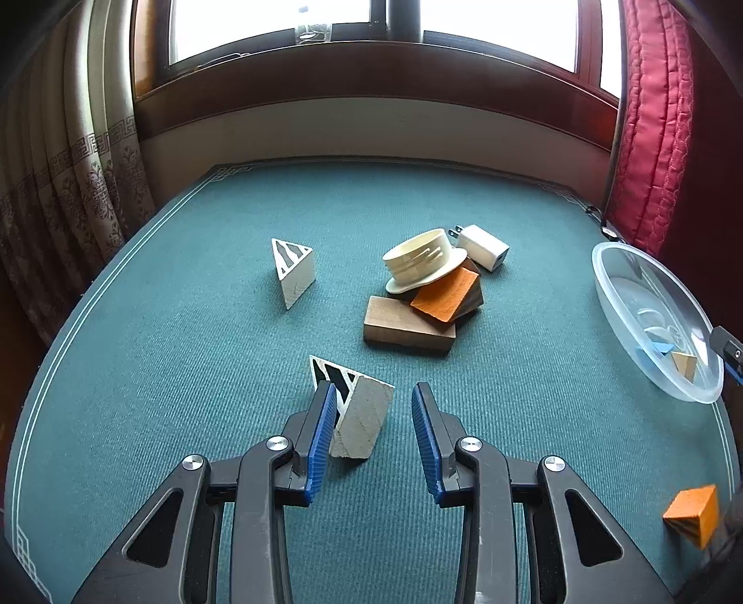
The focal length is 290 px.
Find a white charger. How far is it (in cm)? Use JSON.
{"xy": [483, 248], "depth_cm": 23.7}
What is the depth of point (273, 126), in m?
0.428
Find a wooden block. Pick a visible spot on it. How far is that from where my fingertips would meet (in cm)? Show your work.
Where the fingertips would meet: at (370, 389), depth: about 13.1 cm
Wooden block: at (390, 321), depth: about 18.2 cm
Forward = object depth - fingertip depth = 18.2 - 13.1 = 5.1 cm
Right of the fingertips: about 1.3 cm
Down from the fingertips: about -3.0 cm
Total distance = sqrt(forward^2 + right^2 + down^2) = sqrt(5.1^2 + 1.3^2 + (-3.0)^2) = 6.1 cm
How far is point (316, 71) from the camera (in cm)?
35.1
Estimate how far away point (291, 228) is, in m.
0.289
